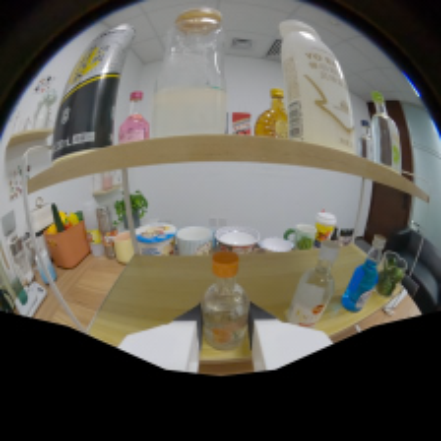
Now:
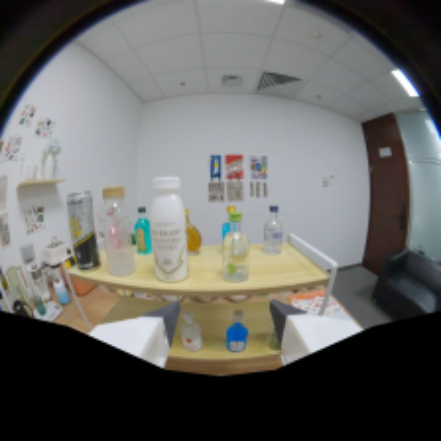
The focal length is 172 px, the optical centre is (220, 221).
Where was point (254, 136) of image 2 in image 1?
[263, 97]
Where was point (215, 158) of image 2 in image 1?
hidden
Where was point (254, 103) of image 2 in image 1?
[263, 67]
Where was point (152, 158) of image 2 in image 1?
[152, 115]
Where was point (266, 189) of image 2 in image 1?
hidden
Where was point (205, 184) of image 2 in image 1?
hidden
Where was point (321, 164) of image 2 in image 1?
hidden
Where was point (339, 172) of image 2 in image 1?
hidden
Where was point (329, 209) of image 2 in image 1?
[336, 177]
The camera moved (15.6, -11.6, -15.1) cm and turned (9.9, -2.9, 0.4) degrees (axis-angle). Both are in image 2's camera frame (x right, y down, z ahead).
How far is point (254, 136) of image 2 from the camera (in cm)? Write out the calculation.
Same point in image 1: (263, 97)
Lens distortion: too large to triangulate
Estimated depth ≈ 191.9 cm
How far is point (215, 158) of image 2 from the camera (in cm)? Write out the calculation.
Same point in image 1: hidden, so can't triangulate
Estimated depth ≈ 196.1 cm
